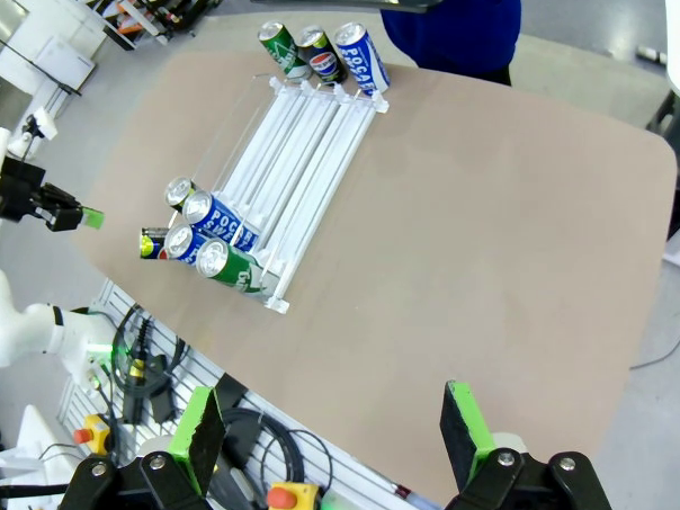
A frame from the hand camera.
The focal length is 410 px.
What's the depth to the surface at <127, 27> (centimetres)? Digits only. 270.7
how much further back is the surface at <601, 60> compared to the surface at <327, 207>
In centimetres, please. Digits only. 78.8
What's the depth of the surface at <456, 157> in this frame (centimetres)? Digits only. 57.4
